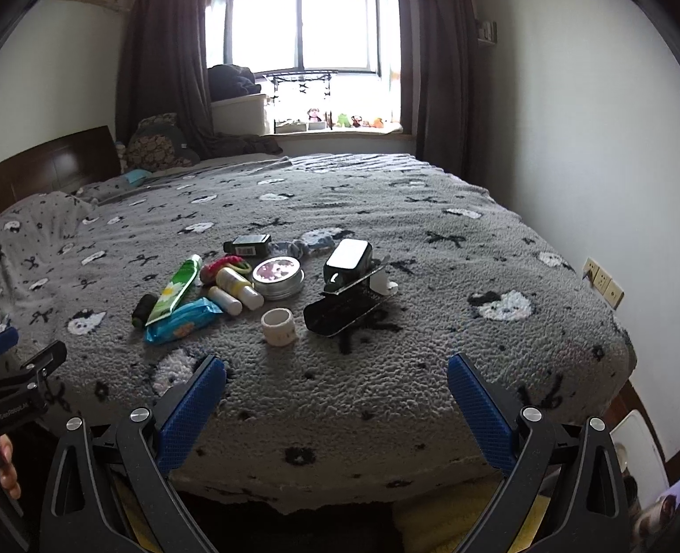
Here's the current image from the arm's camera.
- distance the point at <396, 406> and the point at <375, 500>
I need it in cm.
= 17.5
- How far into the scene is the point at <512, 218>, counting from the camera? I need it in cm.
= 57.9
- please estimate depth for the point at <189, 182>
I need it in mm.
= 1043
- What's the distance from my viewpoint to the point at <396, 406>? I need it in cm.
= 21.1
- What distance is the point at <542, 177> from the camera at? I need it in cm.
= 110.2
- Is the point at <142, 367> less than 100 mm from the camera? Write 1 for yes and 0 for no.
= 0
